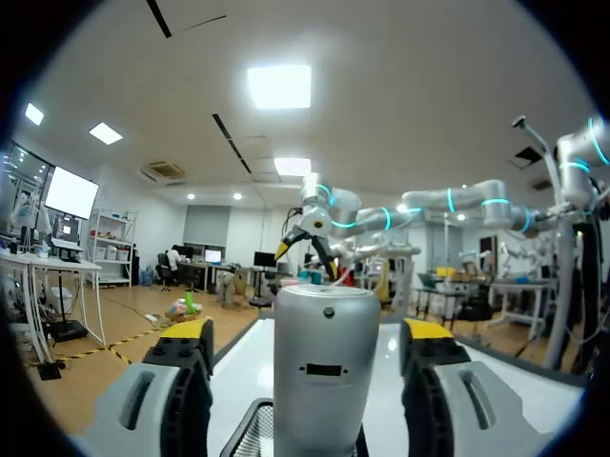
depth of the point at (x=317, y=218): 52 cm
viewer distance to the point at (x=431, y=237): 488 cm
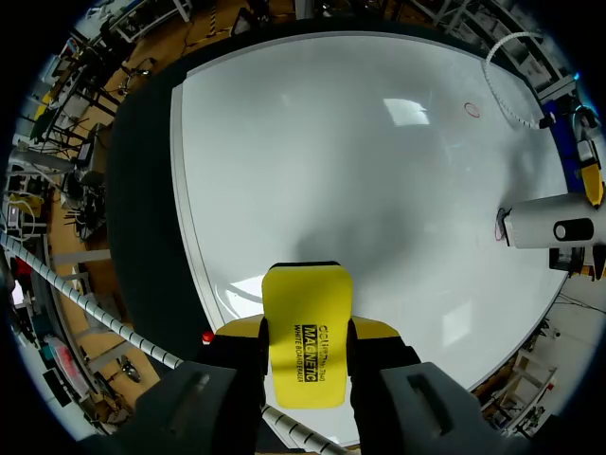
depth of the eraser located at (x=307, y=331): 9 cm
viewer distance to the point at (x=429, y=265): 17 cm
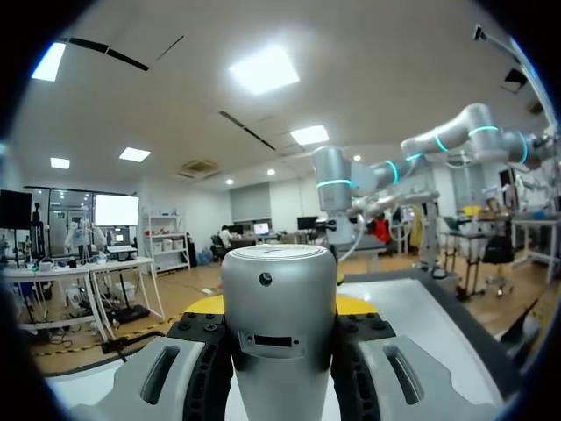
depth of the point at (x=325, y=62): 147 cm
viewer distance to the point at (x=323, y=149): 51 cm
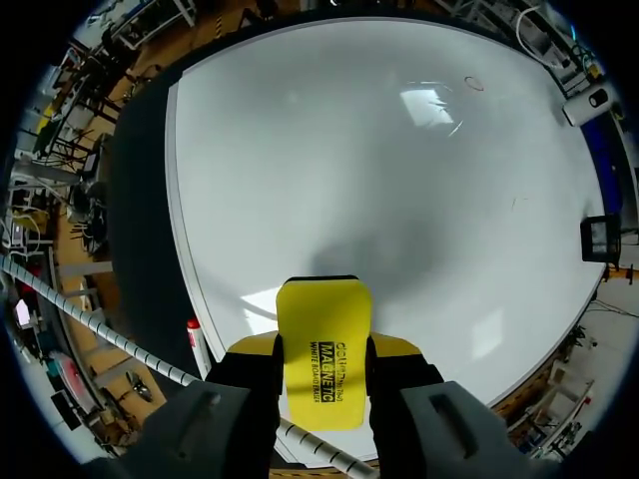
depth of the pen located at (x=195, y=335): 16 cm
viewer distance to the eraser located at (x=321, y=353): 9 cm
